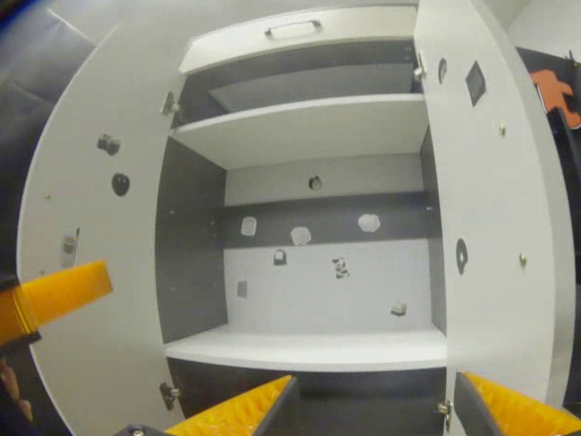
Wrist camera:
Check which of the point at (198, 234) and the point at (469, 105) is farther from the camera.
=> point at (198, 234)
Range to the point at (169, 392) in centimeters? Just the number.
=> 41.2
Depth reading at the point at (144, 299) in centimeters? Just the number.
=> 43.9
